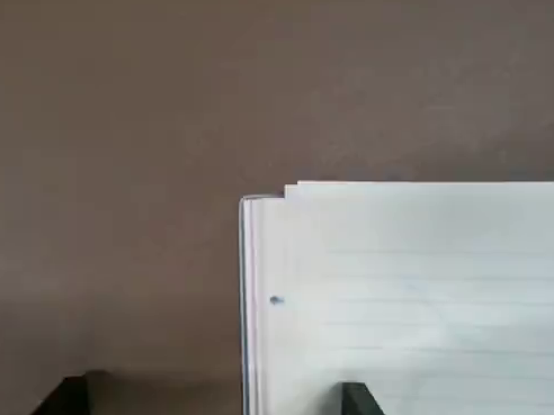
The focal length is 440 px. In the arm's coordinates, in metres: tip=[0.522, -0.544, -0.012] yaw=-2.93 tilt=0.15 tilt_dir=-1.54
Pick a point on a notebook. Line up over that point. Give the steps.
Notebook: pixel (447, 297)
Going straight down, the gripper lands at: (217, 386)
Offset right in the picture ≈ 0.075 m
Offset up in the picture ≈ 0.034 m
Picture right, in the arm's axes = (cos(yaw), sin(yaw)) = (cos(-2.93), sin(-2.93)) = (-0.978, -0.210)
Picture up, in the arm's axes = (-sin(yaw), cos(yaw)) = (0.210, -0.978)
Move = offset right * picture right + offset up * picture up = 0.075 * (-0.978, -0.210) + 0.034 * (0.210, -0.978) = (-0.066, -0.049) m
Target = tip + move = (0.522, -0.544) + (-0.066, -0.049) = (0.456, -0.593) m
Length of the move = sqrt((-0.066)^2 + (-0.049)^2) = 0.082 m
Lined up already (within 0.02 m)? 0.082 >= 0.02, so no
